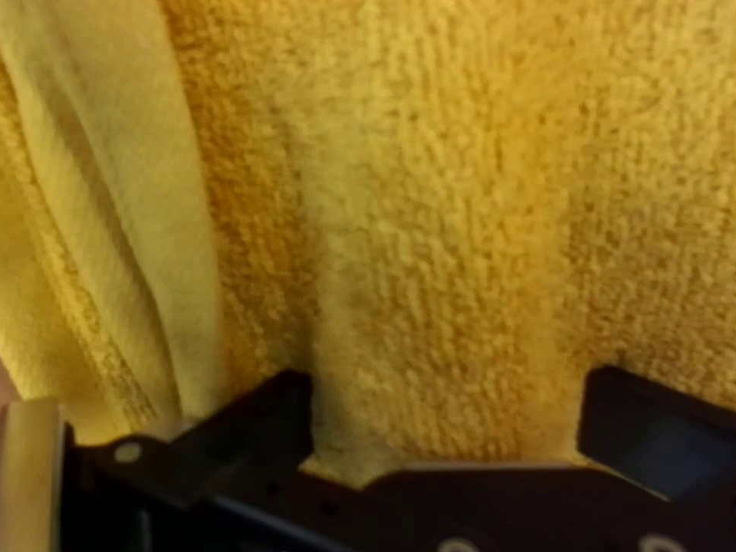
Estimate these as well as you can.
Input: camera to the spot at (652, 185) distance pls
In inches, please.
Output: 4.5 inches
Input: Point to the towel.
Output: (466, 192)
